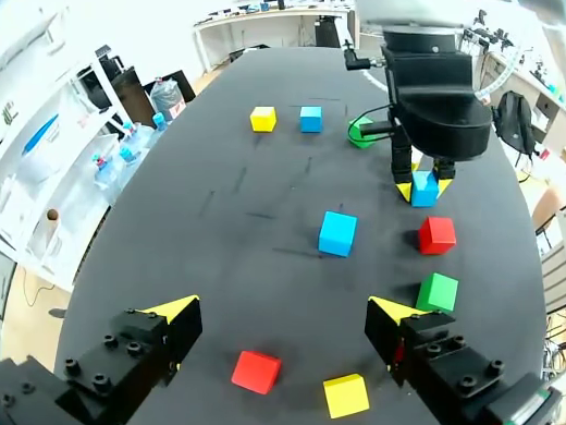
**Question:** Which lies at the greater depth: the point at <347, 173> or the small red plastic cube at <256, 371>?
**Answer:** point at <347, 173>

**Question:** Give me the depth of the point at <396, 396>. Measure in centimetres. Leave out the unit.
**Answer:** 13.7

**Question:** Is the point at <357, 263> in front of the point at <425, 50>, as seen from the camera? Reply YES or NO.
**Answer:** NO

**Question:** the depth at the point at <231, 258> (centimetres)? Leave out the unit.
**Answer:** 23.5

